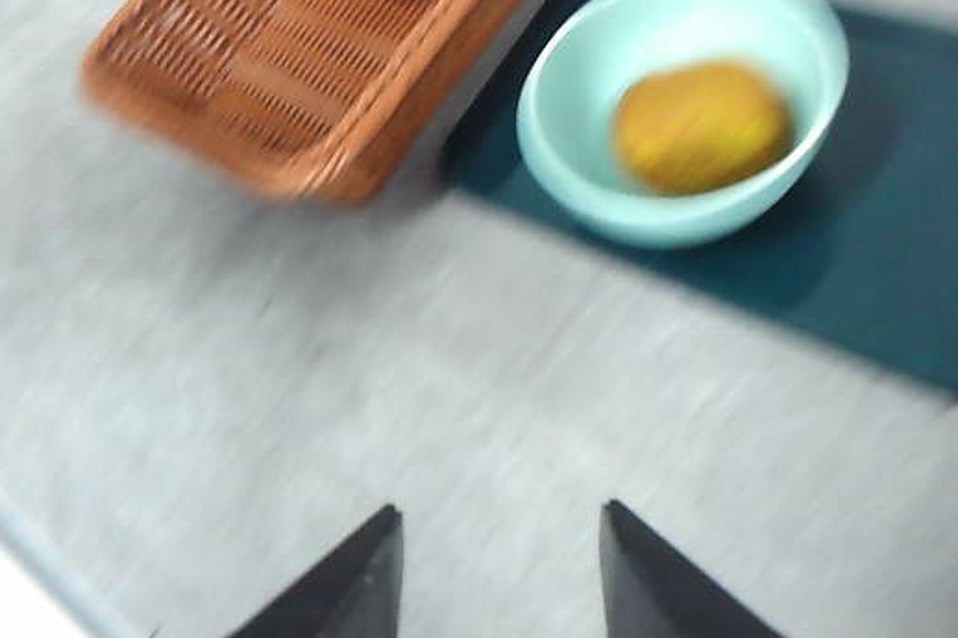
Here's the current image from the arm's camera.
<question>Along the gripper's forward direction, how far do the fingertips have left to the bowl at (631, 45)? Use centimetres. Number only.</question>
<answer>28.5</answer>
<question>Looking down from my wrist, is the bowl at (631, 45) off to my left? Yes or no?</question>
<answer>No</answer>
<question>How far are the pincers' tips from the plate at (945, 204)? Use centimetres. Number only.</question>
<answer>28.0</answer>
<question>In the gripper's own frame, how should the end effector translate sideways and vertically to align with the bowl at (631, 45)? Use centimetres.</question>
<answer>5.9 to the right and 5.6 up</answer>
